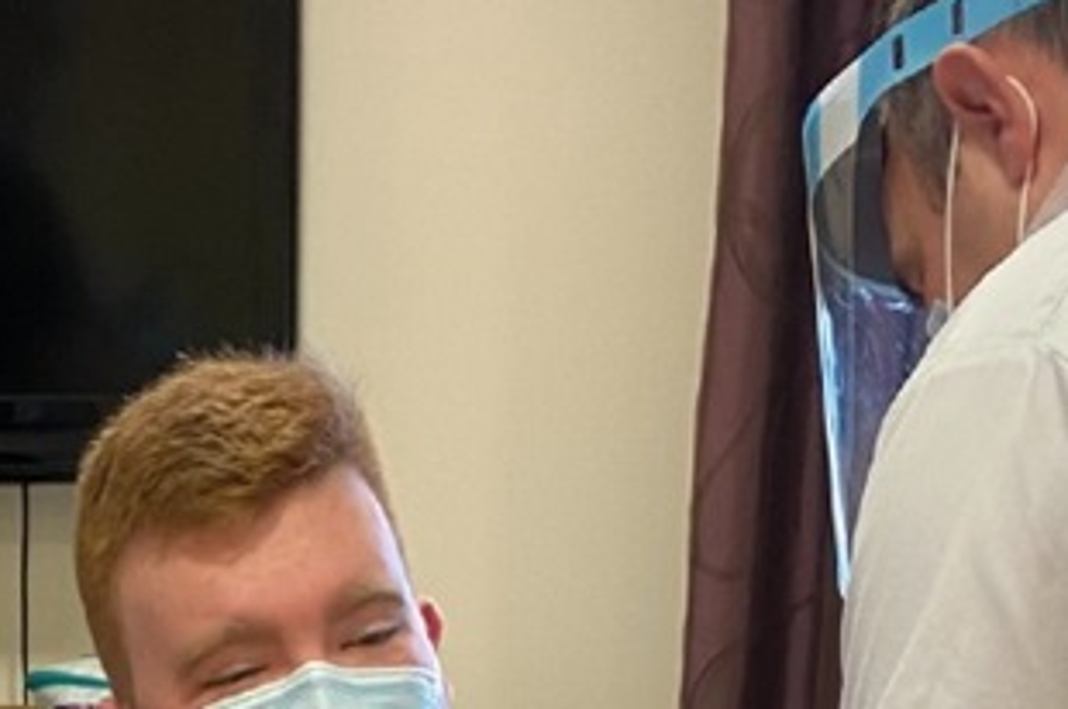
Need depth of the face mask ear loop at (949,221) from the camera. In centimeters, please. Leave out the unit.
157.3

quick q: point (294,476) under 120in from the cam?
Yes.

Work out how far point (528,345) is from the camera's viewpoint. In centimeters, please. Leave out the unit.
278.3

